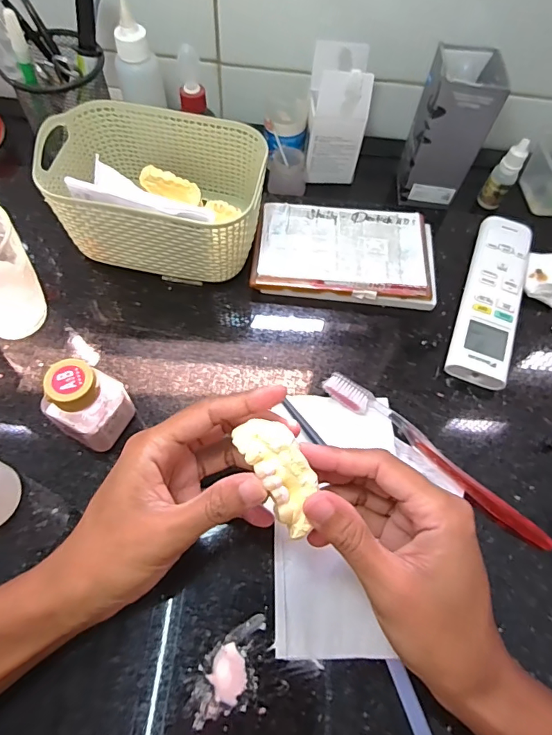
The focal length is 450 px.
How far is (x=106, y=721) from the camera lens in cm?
25.9

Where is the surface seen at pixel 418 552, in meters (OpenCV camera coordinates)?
(0.071, 0.091, 0.224)

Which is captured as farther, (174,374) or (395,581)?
(174,374)

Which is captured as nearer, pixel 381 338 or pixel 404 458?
pixel 404 458

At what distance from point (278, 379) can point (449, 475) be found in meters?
0.14

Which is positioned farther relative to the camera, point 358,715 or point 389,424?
point 389,424

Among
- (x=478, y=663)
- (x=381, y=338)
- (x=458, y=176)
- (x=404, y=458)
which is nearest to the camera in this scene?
(x=478, y=663)

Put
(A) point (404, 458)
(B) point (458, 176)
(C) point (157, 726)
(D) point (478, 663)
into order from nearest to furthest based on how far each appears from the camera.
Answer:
(D) point (478, 663)
(C) point (157, 726)
(A) point (404, 458)
(B) point (458, 176)

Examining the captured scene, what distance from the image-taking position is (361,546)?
0.22m

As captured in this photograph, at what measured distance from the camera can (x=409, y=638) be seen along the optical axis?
0.21 metres

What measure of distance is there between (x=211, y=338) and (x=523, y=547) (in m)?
0.28

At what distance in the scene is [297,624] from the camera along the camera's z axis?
0.28m

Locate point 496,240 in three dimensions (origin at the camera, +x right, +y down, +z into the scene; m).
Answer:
(0.203, -0.116, 0.410)

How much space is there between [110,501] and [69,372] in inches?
3.44

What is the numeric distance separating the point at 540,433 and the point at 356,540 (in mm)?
216

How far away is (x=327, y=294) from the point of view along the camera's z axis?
391mm

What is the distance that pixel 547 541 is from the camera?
30.8 cm

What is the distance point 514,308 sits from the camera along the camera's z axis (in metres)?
0.38

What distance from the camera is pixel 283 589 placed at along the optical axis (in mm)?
290

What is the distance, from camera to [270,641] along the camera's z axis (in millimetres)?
280

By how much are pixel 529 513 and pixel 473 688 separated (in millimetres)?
153

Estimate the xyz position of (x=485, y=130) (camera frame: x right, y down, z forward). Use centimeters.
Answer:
(18.4, -20.9, 39.1)

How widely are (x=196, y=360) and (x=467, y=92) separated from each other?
311mm
